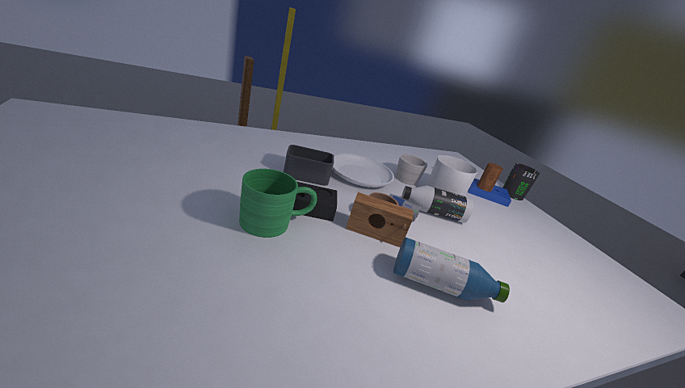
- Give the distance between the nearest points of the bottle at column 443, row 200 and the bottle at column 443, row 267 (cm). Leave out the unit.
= 18
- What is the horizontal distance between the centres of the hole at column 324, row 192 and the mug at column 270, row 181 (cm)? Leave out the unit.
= 13
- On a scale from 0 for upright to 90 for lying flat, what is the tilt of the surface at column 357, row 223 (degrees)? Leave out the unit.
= 0
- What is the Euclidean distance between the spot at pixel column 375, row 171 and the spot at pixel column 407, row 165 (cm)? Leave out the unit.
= 9
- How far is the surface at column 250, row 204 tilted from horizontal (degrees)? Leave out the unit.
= 89
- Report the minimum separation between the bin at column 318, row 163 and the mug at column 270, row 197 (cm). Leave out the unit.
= 14
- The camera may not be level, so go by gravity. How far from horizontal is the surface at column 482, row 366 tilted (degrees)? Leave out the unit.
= 0
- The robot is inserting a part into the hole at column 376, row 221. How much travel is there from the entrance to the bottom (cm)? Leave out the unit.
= 3
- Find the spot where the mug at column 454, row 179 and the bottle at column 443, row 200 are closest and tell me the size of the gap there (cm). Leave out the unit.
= 2
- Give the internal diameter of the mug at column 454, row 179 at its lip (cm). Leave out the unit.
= 10
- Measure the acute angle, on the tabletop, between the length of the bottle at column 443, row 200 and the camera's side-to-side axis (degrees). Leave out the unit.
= 8
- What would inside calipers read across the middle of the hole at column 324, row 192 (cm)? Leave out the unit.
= 3
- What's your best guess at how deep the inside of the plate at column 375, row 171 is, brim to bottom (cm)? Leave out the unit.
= 2
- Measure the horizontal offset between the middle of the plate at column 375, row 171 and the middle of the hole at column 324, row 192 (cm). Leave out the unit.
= 21
